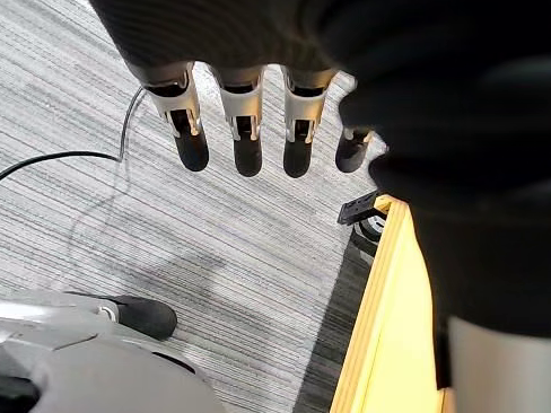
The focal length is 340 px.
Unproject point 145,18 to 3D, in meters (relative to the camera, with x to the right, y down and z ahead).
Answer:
(-0.030, -0.043, 0.080)

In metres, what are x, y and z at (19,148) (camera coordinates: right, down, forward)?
(-0.393, -0.089, 0.522)

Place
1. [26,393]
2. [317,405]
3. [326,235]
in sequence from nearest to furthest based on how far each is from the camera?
[26,393]
[317,405]
[326,235]

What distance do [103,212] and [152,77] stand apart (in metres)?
0.501

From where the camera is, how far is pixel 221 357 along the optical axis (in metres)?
0.582

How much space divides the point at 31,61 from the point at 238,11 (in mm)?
648

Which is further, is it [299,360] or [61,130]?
[299,360]

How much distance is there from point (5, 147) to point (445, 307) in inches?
25.18

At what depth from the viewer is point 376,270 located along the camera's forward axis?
0.569 meters

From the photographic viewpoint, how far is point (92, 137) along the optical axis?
0.573 meters

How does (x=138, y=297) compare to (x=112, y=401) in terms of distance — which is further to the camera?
(x=138, y=297)

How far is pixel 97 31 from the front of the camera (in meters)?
0.619

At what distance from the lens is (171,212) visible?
1.978 ft

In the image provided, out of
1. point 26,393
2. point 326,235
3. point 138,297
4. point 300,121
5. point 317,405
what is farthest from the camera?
point 326,235

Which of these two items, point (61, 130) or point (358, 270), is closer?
point (61, 130)

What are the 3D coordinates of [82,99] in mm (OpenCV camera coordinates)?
(-325, -179, 580)

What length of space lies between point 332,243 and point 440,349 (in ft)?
2.236

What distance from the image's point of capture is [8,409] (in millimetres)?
82

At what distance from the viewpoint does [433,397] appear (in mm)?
503

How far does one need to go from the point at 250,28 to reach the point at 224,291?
1.876 ft

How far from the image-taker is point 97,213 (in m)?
0.548

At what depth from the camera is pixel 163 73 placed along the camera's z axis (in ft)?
0.375

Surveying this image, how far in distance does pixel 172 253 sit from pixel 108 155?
19.7 centimetres
